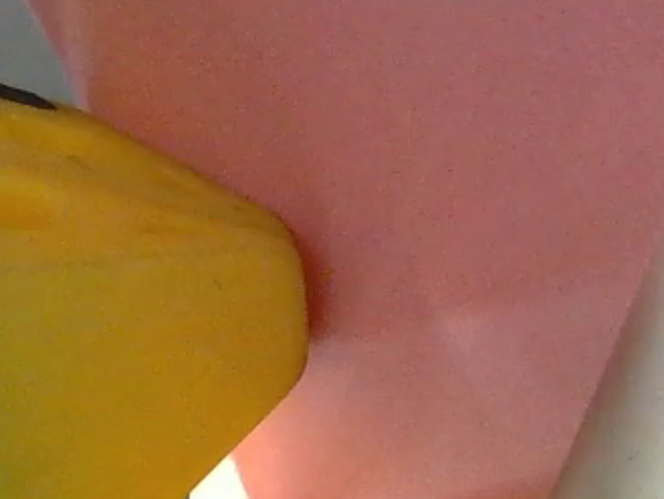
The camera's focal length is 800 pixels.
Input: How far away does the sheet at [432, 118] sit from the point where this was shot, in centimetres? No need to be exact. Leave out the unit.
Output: 7
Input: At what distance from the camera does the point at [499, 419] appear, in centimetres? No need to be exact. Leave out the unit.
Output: 7
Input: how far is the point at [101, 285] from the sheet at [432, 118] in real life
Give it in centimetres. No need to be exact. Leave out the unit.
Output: 3
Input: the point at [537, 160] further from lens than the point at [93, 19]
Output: No
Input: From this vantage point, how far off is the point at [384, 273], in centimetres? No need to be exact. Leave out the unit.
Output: 7
